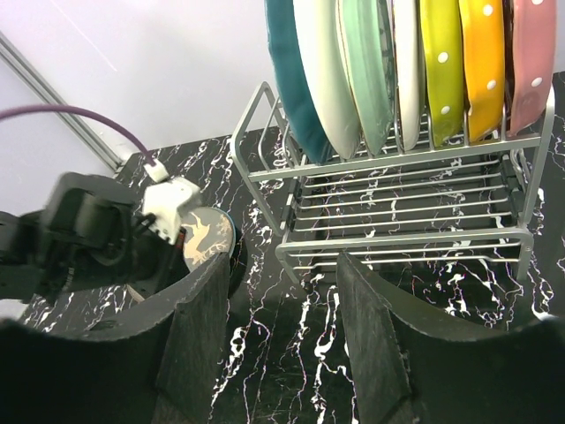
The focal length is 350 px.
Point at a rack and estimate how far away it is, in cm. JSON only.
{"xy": [428, 203], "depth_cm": 53.5}
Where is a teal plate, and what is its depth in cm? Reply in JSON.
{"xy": [306, 128], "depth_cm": 32.2}
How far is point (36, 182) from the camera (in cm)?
85.0
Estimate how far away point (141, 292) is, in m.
0.424
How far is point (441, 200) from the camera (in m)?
0.531
